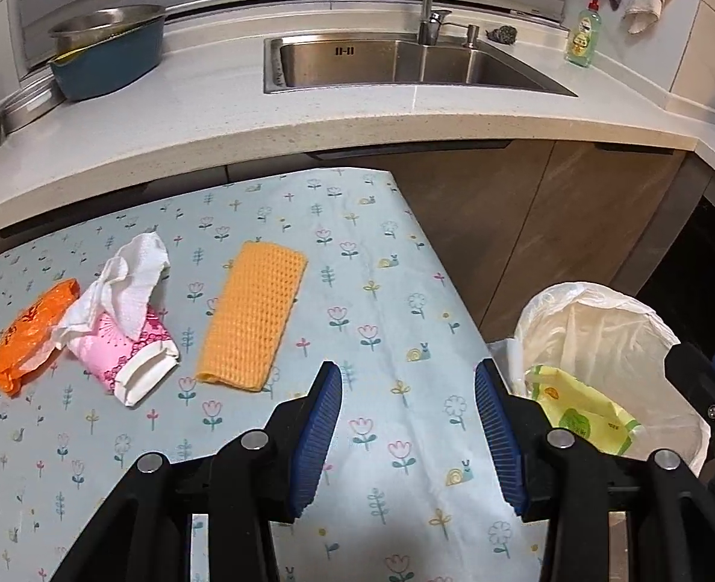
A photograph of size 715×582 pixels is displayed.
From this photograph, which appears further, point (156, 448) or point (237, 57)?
point (237, 57)

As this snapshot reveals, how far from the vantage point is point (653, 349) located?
0.327 meters

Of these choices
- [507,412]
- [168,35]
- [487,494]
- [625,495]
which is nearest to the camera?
[625,495]

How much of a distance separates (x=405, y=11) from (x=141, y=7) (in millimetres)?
670

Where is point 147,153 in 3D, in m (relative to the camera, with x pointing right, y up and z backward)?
(-0.253, 0.155, -0.367)

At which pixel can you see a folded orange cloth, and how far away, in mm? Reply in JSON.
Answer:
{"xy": [252, 316], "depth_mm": 282}

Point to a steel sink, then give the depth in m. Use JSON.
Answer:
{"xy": [399, 60], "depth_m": 0.791}

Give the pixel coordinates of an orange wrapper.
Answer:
[23,341]

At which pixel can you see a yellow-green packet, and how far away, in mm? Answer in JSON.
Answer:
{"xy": [583, 416], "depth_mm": 338}

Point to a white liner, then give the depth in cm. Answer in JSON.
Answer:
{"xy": [586, 295], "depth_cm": 33.5}

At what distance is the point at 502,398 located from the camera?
9.4cm

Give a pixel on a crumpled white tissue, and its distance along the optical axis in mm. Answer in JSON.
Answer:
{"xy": [120, 287], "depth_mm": 263}

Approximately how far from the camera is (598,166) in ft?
1.900

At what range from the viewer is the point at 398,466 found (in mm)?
225

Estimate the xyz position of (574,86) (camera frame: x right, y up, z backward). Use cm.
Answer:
(45.4, 43.9, -60.6)

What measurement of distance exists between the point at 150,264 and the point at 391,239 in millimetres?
242

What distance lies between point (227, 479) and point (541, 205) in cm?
70.6

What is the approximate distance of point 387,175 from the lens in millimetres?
447

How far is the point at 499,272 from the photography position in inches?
30.12

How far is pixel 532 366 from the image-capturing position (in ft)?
1.307

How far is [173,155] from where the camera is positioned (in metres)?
0.381

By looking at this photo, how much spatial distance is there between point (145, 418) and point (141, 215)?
26.5 cm

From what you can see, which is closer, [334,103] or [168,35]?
[334,103]
